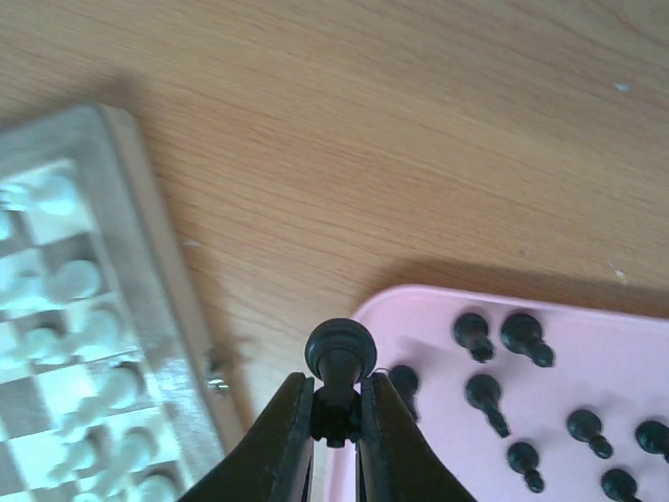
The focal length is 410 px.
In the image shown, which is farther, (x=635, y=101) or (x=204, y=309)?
(x=204, y=309)

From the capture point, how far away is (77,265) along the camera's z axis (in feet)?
0.62

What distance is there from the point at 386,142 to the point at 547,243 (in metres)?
0.09

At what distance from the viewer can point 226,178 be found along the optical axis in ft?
0.67

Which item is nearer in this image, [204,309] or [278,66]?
[278,66]

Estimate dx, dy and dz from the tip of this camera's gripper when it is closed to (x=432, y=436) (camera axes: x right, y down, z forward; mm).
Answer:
(49, 63, 117)

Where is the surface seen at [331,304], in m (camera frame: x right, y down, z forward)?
(-0.002, 0.028, 0.208)

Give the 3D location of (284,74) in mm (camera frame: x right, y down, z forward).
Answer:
(-23, -82, 190)

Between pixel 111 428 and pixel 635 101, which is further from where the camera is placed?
pixel 111 428

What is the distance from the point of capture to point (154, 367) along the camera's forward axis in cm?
19.9

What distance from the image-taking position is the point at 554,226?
18.9 centimetres

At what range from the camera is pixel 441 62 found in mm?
181

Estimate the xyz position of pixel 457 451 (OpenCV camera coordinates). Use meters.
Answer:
(0.064, 0.105, 0.212)

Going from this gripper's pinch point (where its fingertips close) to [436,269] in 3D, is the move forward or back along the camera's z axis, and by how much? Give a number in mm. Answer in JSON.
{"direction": "forward", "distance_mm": 104}

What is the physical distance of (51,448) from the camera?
21.4 cm

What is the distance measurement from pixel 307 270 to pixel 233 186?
2.18 inches

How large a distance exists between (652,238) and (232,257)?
19.9 cm

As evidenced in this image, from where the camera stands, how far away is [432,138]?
0.19m

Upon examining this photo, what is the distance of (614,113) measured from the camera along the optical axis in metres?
0.18

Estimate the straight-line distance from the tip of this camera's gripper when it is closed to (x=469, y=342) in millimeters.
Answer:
104

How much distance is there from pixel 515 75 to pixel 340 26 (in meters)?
0.08

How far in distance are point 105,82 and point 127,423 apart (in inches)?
6.74

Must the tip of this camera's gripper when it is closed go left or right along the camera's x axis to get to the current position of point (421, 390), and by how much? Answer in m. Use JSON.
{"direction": "right", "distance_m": 0.043}

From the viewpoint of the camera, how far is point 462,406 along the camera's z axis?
0.21 metres

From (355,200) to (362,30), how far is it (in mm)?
76
